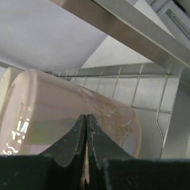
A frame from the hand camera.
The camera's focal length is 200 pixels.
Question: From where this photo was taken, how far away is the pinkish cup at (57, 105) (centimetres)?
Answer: 14.5cm

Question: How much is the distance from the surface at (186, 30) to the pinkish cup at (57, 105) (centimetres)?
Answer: 22.5cm

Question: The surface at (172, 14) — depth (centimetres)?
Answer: 30.5cm

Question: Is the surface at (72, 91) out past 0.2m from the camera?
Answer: no

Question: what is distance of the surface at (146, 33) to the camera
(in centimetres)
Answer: 9.8cm

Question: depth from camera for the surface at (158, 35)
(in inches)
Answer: 4.0in

